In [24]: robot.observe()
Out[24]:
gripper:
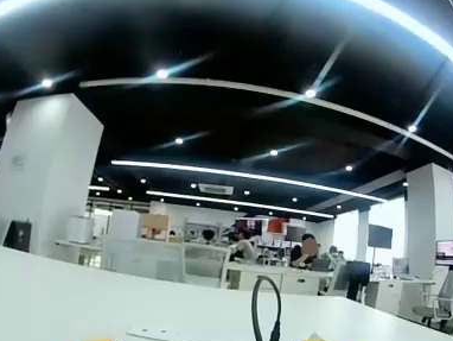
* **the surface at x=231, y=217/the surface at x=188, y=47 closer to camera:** The surface at x=188, y=47
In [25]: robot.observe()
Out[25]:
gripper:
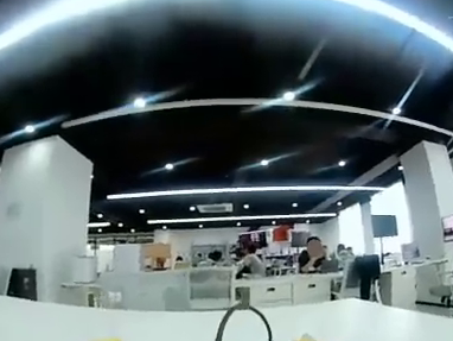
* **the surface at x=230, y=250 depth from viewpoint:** 500 cm
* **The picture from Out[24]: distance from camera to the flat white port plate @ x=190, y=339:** 35 cm
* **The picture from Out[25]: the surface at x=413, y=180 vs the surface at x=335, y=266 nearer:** The surface at x=335, y=266
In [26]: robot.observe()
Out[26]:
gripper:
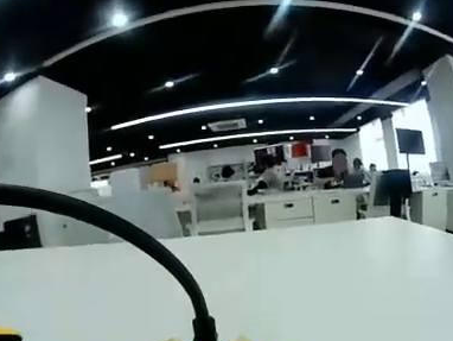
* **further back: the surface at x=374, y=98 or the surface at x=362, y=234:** The surface at x=374, y=98
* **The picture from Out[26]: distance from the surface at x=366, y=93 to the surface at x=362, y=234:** 562 cm
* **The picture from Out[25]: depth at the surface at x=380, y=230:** 330 cm
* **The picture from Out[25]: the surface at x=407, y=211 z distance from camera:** 462 cm
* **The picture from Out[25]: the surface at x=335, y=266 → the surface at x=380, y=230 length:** 114 cm
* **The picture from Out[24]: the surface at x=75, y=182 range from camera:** 282 cm
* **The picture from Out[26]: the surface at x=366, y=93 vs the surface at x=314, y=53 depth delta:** 136 cm
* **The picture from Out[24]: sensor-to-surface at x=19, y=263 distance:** 63 cm
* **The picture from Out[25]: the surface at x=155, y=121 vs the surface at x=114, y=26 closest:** The surface at x=114, y=26
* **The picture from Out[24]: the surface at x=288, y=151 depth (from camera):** 462 cm
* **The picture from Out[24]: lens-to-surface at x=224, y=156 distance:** 513 cm
